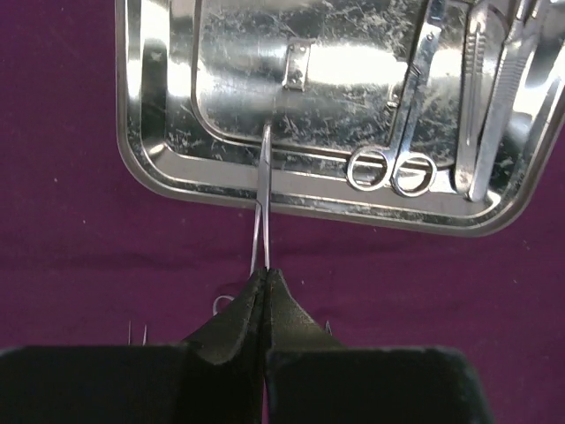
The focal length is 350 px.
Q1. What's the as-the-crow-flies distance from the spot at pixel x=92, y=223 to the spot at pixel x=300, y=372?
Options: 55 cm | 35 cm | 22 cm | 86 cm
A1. 22 cm

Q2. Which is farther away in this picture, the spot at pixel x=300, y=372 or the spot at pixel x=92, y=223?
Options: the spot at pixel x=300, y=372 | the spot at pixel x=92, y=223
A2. the spot at pixel x=92, y=223

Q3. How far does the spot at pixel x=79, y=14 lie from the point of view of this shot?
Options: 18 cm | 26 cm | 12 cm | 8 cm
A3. 18 cm

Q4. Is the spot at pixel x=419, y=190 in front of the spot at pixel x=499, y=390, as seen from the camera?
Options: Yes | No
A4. Yes

